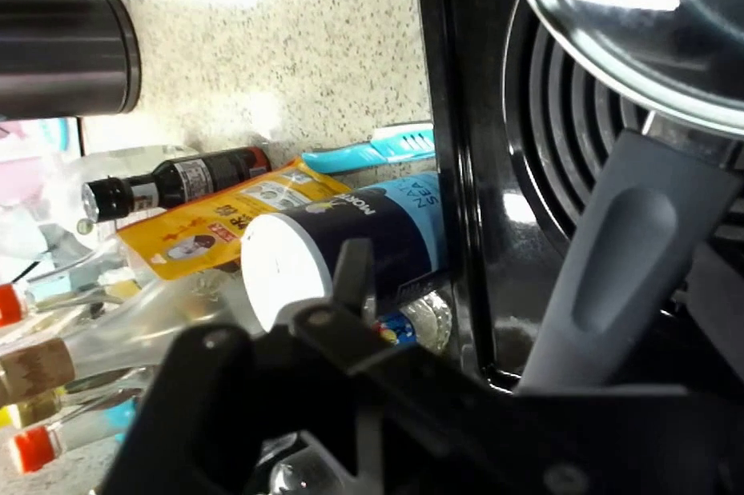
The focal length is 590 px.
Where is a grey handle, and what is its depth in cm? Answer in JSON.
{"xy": [663, 196], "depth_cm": 17.3}
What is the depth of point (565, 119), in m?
0.291
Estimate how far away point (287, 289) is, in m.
0.340
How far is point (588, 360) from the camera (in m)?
0.193
